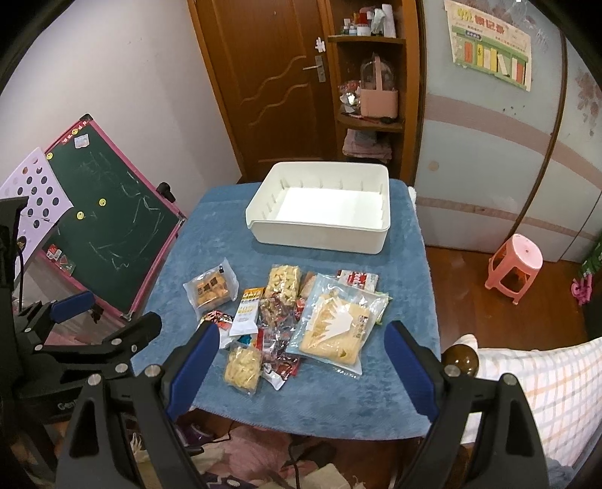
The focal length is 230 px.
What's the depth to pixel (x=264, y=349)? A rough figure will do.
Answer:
about 0.38 meters
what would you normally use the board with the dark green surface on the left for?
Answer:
it's normally used for writing or drawing on with chalk.
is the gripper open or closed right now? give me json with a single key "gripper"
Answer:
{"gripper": "open"}
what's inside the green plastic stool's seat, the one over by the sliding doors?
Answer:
the stool by the sliding doors is actually pink, not green, and its seat just has a small opening in it.
